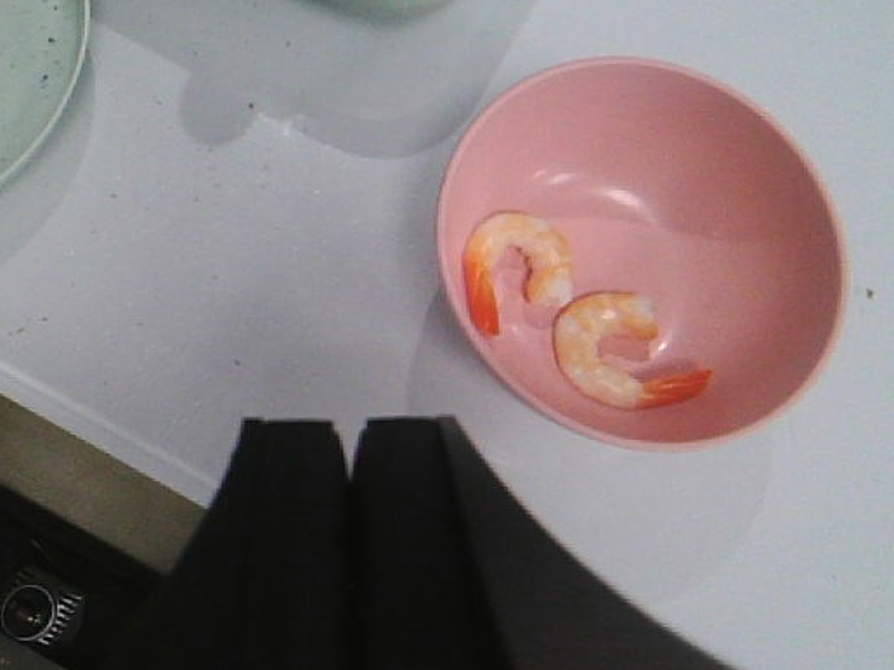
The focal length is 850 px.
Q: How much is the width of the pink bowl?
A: Around 13.1 cm
